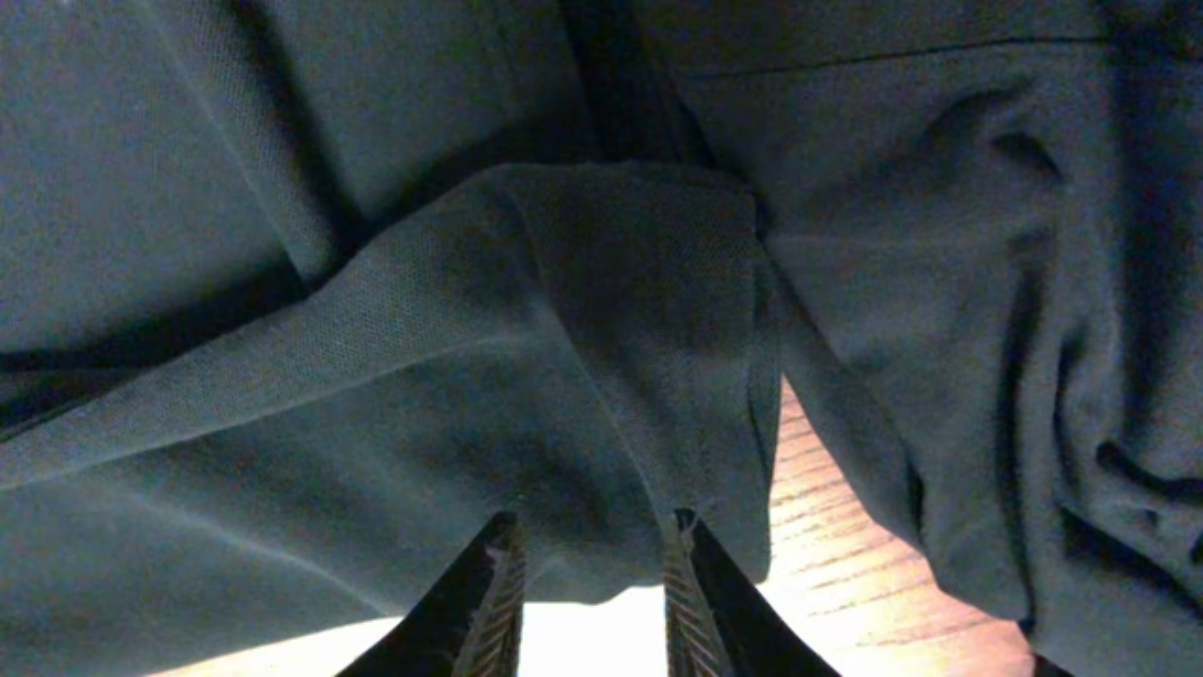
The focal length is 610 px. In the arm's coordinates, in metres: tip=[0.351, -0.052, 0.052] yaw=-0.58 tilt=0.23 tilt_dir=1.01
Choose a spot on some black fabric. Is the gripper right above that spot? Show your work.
Black fabric: pixel (970, 168)
Where the gripper would land: (597, 443)
Gap right in the picture ≈ 0.069 m
Gap up in the picture ≈ 0.062 m
Picture right, in the arm's axes = (cos(yaw), sin(yaw)) = (cos(-0.58), sin(-0.58)) = (0.836, -0.548)
Picture up, in the arm's axes = (-sin(yaw), cos(yaw)) = (0.548, 0.836)
Move = gap right · picture right + gap up · picture up = 0.069 · (0.836, -0.548) + 0.062 · (0.548, 0.836) = (0.092, 0.014) m
Goal = tip + move = (0.351, -0.052) + (0.092, 0.014) = (0.443, -0.038) m
Length of the move = √(0.092² + 0.014²) = 0.093 m
Lined up (within 0.02 m)? 0.093 ≥ 0.02, so no
